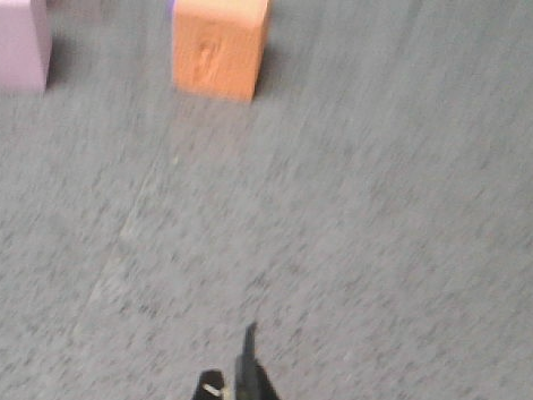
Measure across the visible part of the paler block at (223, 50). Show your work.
Real size ≈ 6.2 cm
Opposite edges: (173, 50), (263, 50)
Size in the image = 263 - 173 = 90 px
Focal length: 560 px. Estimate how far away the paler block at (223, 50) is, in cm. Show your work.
Distance = focal length · real size / size in the image = 560 · 6.2 / 90 = 38.6 cm
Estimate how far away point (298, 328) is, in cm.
28.4
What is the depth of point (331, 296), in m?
0.299
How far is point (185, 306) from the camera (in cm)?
28.7
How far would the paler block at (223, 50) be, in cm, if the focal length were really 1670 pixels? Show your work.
Distance = focal length · real size / size in the image = 1670 · 6.2 / 90 = 115.0 cm
